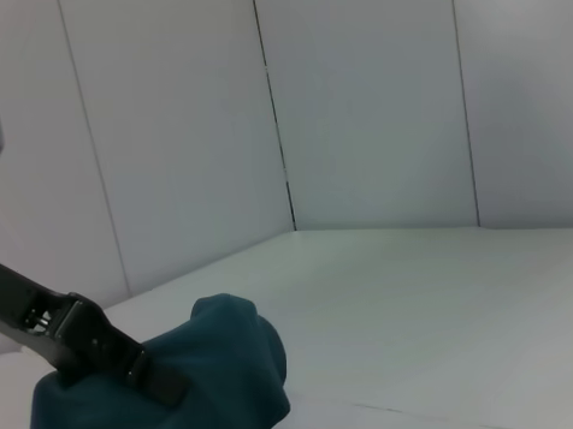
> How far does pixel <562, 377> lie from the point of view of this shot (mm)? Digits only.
585
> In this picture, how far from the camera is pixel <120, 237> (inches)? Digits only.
44.8
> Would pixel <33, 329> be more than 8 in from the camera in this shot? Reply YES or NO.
YES
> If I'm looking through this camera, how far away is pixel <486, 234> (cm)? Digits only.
109.9
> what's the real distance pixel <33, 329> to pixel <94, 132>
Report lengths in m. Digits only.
0.696
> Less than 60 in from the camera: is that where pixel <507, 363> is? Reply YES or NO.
YES
